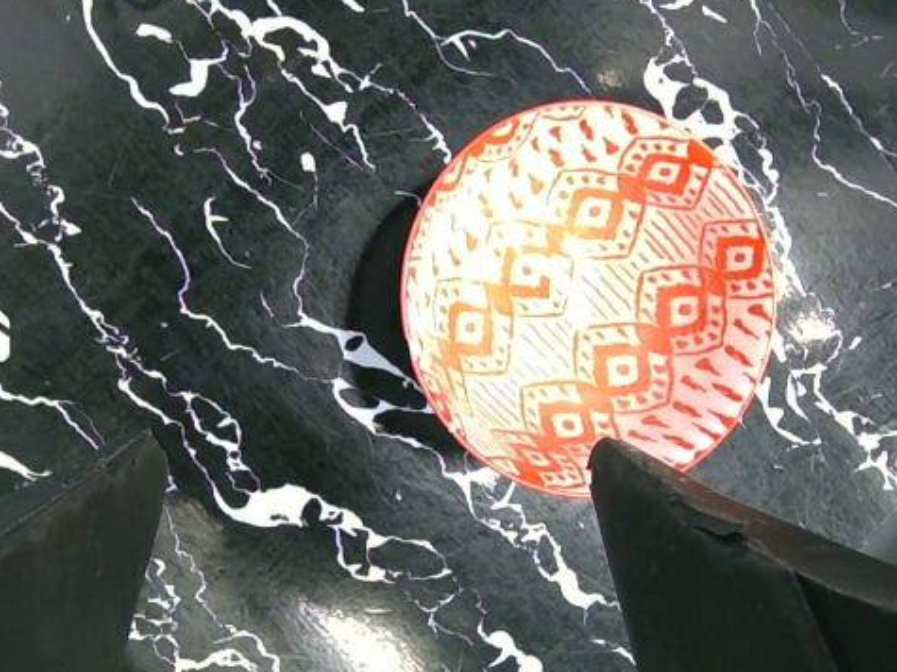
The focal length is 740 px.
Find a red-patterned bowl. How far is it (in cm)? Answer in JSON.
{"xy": [590, 295], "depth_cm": 26.5}
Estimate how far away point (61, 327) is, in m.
0.249
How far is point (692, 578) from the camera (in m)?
0.105
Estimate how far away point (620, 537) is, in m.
0.135
